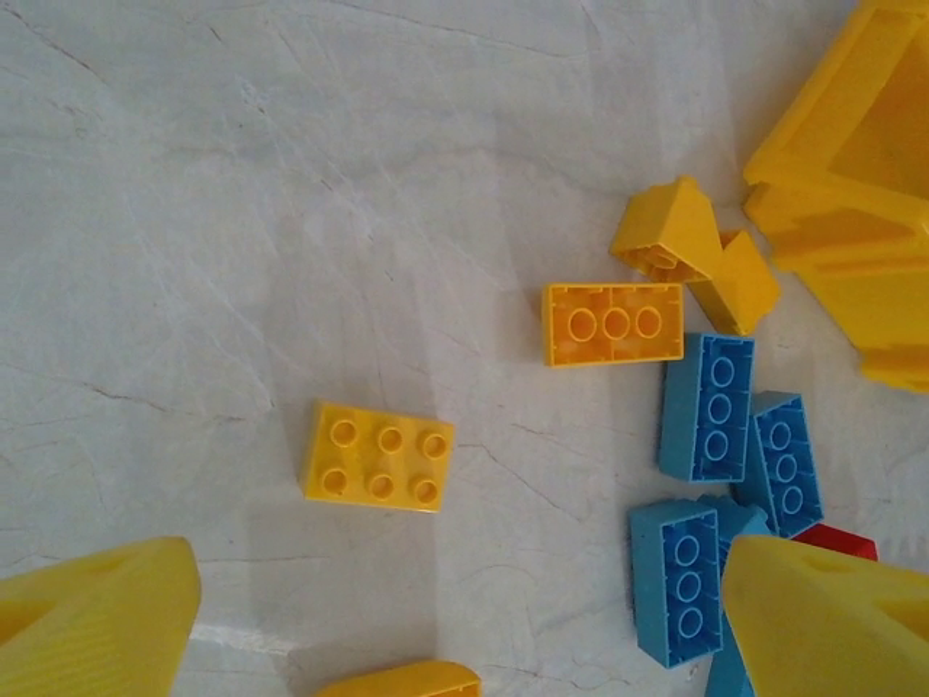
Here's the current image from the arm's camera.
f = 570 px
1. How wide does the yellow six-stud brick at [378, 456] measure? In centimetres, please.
Around 3.2 centimetres, I'd say.
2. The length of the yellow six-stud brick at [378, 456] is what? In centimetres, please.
4.8 centimetres.
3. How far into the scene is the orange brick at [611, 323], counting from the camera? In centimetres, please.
I'd estimate 22.9 centimetres.
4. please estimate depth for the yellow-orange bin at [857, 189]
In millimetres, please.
225 millimetres, roughly.
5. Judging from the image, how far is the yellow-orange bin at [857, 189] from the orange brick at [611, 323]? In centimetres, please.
~11.1 centimetres
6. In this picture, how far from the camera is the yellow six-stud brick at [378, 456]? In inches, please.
7.7 inches, roughly.
